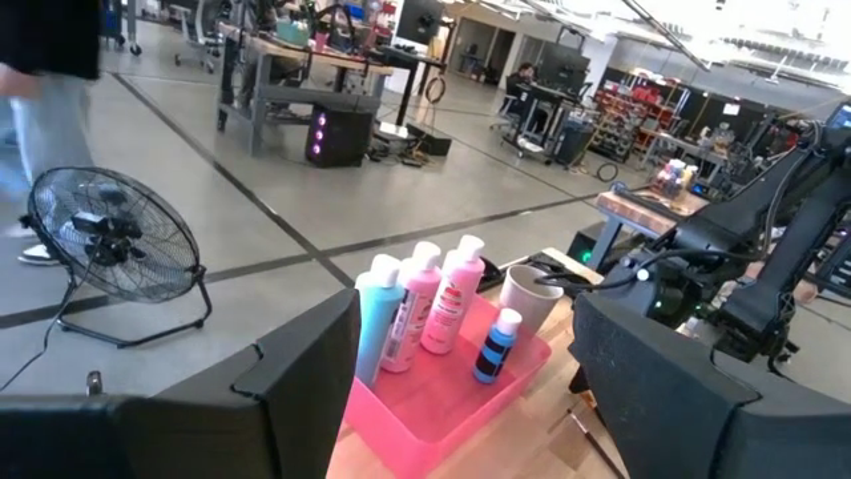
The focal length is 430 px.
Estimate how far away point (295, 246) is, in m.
2.40
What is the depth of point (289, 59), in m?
3.40
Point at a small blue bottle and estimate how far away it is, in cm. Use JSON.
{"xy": [500, 338], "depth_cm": 52.2}
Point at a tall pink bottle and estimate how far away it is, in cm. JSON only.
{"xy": [462, 265], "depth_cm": 52.0}
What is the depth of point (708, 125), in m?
4.74
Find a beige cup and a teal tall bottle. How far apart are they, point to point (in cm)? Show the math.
Beige cup: at (527, 297), depth ~ 57.4 cm
Teal tall bottle: at (382, 293), depth ~ 41.5 cm
Offset across the image ~ 17.8 cm
Depth offset = 57.4 - 41.5 = 15.9 cm
Distance = sqrt(offset across the image**2 + depth offset**2) = sqrt(17.8**2 + 15.9**2) = 23.9 cm
